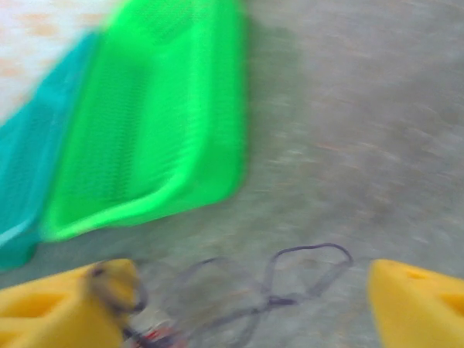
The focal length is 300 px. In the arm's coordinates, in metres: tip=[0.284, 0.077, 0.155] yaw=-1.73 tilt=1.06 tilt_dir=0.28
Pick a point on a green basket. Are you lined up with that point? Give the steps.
Green basket: pixel (153, 151)
Spot straight below the gripper: (387, 292)
Offset right in the image ≈ -0.279 m
Offset up in the image ≈ 0.190 m
Image right, in the arm's axes = (cos(yaw), sin(yaw)) = (cos(-1.73), sin(-1.73)) = (-0.159, -0.987)
Image up, in the arm's axes = (-sin(yaw), cos(yaw)) = (0.987, -0.159)
Move = offset right * image right + offset up * image up = -0.279 * (-0.159, -0.987) + 0.190 * (0.987, -0.159) = (0.232, 0.245) m
Target = tip + move = (0.284, 0.077) + (0.232, 0.245) = (0.516, 0.322) m
Distance to move = sqrt(0.232^2 + 0.245^2) = 0.337 m
Lined up (within 0.02 m)? 0.337 >= 0.02, so no
